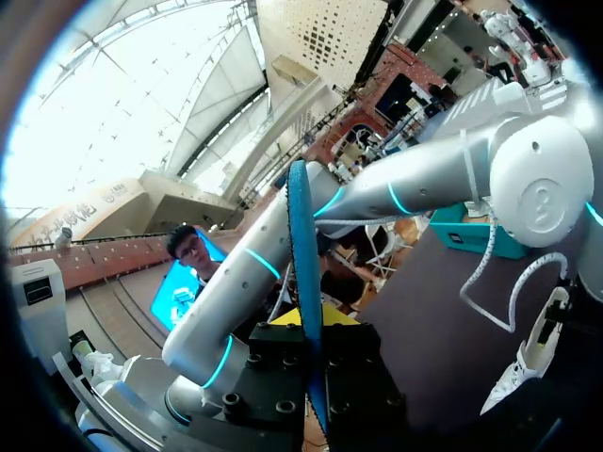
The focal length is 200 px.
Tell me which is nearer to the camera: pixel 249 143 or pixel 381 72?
pixel 381 72

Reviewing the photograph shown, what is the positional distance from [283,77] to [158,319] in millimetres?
8711

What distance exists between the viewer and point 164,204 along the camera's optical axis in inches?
193.28

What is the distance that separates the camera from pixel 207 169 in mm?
6852

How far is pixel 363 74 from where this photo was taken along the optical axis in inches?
205.88

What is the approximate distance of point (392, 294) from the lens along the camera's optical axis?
79.0cm

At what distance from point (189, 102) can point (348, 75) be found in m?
5.611

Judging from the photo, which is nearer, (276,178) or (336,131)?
(336,131)

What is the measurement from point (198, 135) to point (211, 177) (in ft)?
6.378

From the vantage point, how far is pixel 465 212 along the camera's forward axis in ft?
2.187

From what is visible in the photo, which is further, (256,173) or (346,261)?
(256,173)

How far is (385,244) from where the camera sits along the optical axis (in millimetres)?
2036

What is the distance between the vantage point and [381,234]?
2.020 m

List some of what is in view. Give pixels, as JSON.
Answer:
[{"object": "insole", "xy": [303, 245]}]

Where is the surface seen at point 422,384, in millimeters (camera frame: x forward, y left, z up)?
(346, -281, -403)

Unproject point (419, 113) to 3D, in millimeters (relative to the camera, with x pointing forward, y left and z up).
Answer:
(5160, -3524, 3996)

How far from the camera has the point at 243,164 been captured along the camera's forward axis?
7.161m

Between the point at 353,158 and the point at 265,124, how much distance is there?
12.565ft
